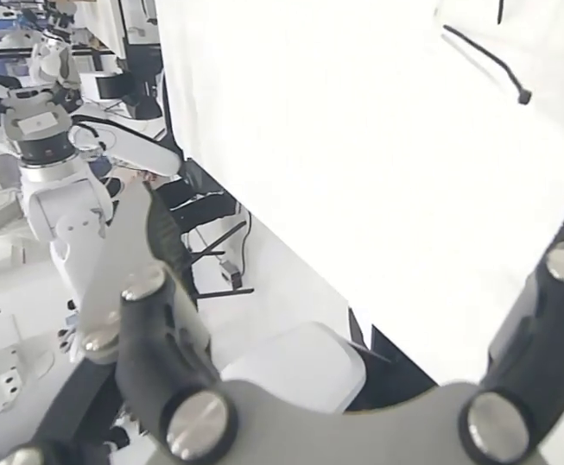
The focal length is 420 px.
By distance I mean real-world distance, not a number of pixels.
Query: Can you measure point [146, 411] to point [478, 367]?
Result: 245 millimetres.
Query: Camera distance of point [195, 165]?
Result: 2131 millimetres.
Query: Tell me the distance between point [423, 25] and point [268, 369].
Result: 532 millimetres.
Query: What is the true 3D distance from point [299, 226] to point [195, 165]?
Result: 1792 millimetres.
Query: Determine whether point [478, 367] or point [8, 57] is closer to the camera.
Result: Point [478, 367].
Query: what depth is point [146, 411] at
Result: 76 millimetres.
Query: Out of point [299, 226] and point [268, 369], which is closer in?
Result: Point [299, 226].
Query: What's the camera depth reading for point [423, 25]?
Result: 205 millimetres.
